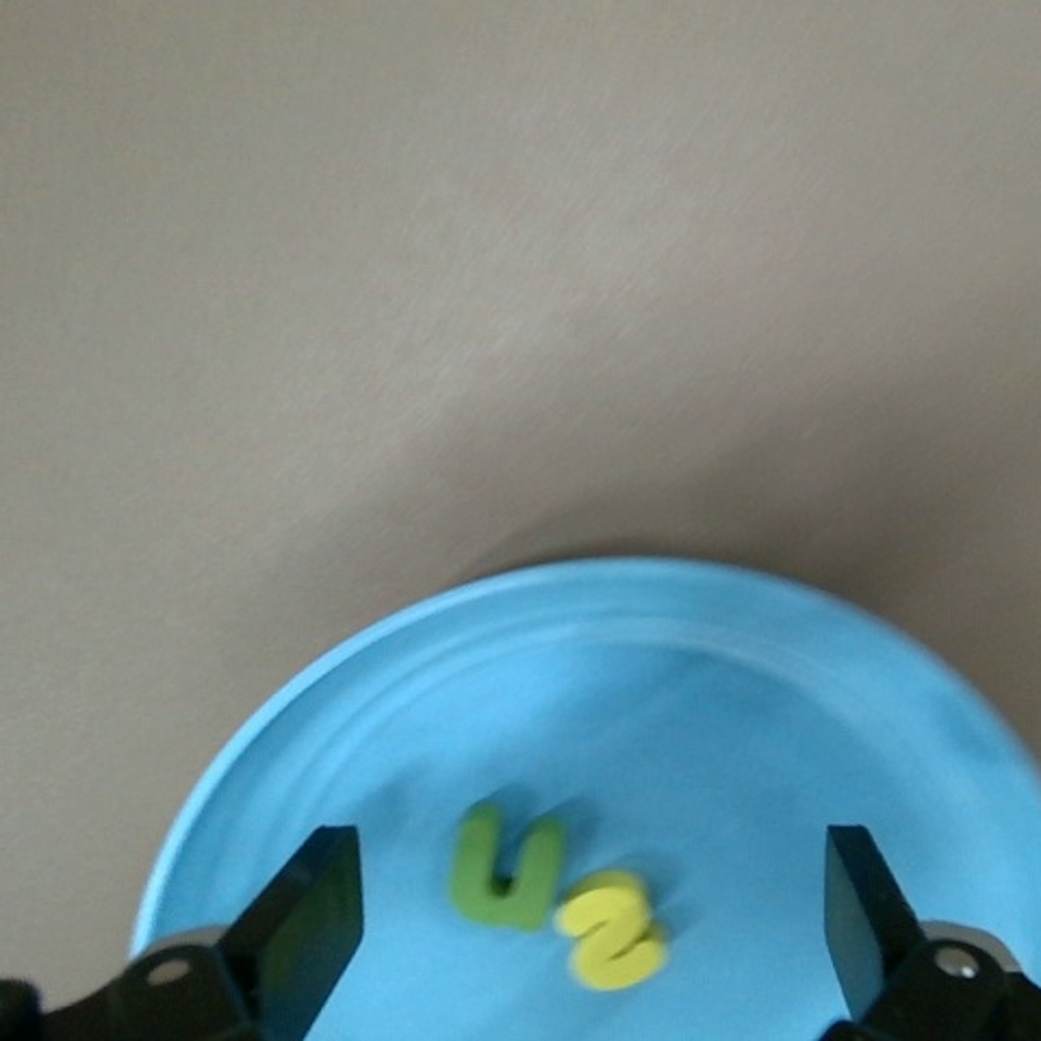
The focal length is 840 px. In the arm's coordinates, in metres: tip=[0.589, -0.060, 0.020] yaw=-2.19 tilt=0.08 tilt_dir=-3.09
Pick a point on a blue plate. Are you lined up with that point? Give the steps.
Blue plate: at (701, 714)
Where the gripper would land: (597, 793)
Gap right in the picture ≈ 0.023 m
Gap up in the picture ≈ 0.018 m
Picture right, in the arm's axes = (cos(yaw), sin(yaw)) = (cos(-2.19), sin(-2.19)) = (-0.580, -0.814)
Picture up, in the arm's axes = (-sin(yaw), cos(yaw)) = (0.814, -0.580)
Move = gap right · picture right + gap up · picture up = 0.023 · (-0.580, -0.814) + 0.018 · (0.814, -0.580) = (0.001, -0.029) m
Goal = tip + move = (0.589, -0.060) + (0.001, -0.029) = (0.590, -0.089) m
Distance to move = √(0.001² + (-0.029)²) = 0.029 m
Lined up (within 0.02 m)? 0.029 ≥ 0.02, so no
